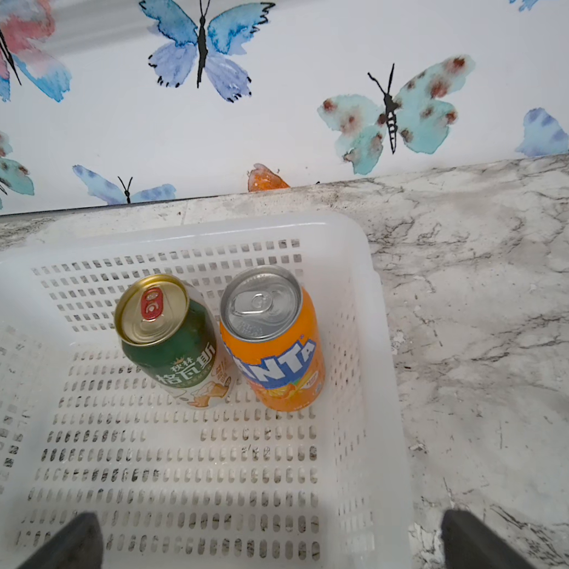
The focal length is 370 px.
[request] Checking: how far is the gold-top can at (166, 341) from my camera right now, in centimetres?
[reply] 24
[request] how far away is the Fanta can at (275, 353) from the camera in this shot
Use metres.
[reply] 0.22
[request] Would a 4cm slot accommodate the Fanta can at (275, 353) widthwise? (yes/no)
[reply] no
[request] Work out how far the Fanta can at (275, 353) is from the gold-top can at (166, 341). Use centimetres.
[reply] 7
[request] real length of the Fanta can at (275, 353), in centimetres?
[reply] 11
